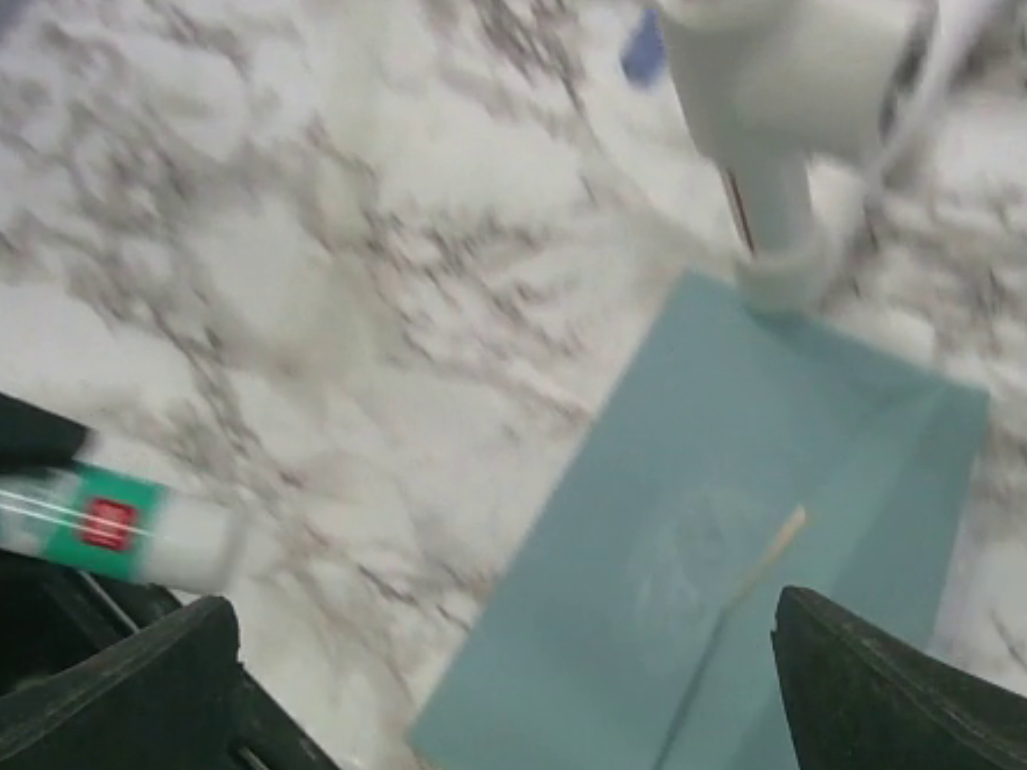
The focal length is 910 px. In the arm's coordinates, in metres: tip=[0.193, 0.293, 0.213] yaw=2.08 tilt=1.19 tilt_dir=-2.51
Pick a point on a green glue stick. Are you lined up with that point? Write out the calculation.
Green glue stick: pixel (89, 519)
Going straight down, the gripper lands at: (696, 700)
Offset right in the image ~ -0.073 m
Offset up in the image ~ 0.020 m
Image right, in the arm's axes = (cos(yaw), sin(yaw)) = (cos(2.08), sin(2.08)) = (-0.487, 0.873)
Image up, in the arm's axes = (-sin(yaw), cos(yaw)) = (-0.873, -0.487)
Move = offset right * image right + offset up * image up = -0.073 * (-0.487, 0.873) + 0.020 * (-0.873, -0.487) = (0.018, -0.073) m
Target = tip + move = (0.193, 0.293) + (0.018, -0.073) = (0.211, 0.220) m
Length of the move = sqrt(0.018**2 + (-0.073)**2) = 0.075 m
Lined up (within 0.02 m)? 0.075 >= 0.02, so no
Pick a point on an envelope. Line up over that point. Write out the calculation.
Envelope: pixel (604, 708)
Going straight down, the gripper lands at: (696, 700)
Offset right in the image ~ -0.034 m
Offset up in the image ~ -0.002 m
Image right, in the arm's axes = (cos(yaw), sin(yaw)) = (cos(2.08), sin(2.08)) = (-0.487, 0.873)
Image up, in the arm's axes = (-sin(yaw), cos(yaw)) = (-0.873, -0.487)
Move = offset right * image right + offset up * image up = -0.034 * (-0.487, 0.873) + (-0.002) * (-0.873, -0.487) = (0.018, -0.029) m
Target = tip + move = (0.193, 0.293) + (0.018, -0.029) = (0.211, 0.264) m
Length of the move = sqrt(0.018**2 + (-0.029)**2) = 0.034 m
Lined up to begin with (within 0.02 m)? 0.034 >= 0.02, so no
